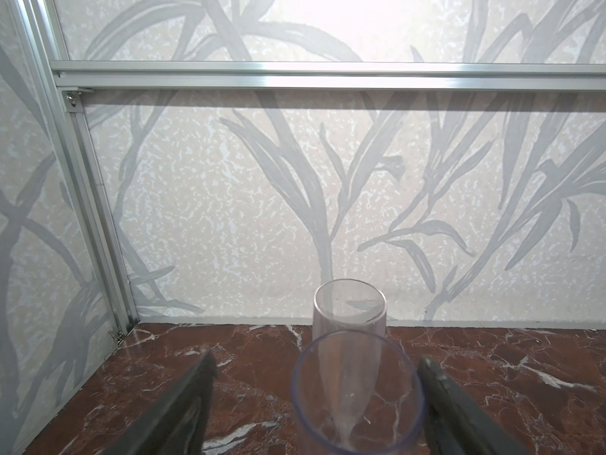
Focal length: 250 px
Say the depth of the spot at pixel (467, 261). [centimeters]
46.1 centimeters
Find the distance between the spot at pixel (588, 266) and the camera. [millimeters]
450 millimeters
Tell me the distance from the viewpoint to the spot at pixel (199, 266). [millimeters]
493 millimeters
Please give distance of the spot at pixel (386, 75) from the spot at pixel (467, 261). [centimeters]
33.8 centimeters
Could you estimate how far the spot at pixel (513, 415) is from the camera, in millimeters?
312 millimeters
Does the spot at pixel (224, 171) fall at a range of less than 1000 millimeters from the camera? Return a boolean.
true
